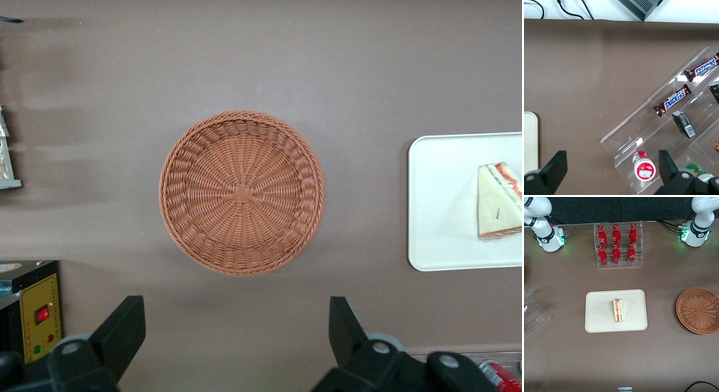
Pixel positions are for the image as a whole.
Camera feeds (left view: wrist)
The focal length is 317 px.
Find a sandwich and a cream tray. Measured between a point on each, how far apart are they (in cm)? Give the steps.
Sandwich: at (499, 201), depth ≈ 57.0 cm
Cream tray: at (445, 204), depth ≈ 61.9 cm
Offset in the image plane ≈ 7.0 cm
Depth offset = 61.9 − 57.0 = 4.9 cm
Straight-line distance = √(offset in the image plane² + depth offset²) = √(7.0² + 4.9²) = 8.5 cm
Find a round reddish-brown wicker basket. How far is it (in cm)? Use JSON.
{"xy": [242, 192], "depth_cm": 60.2}
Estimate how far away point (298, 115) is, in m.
0.599
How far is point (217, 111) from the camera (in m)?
0.596
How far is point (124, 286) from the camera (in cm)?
62.6
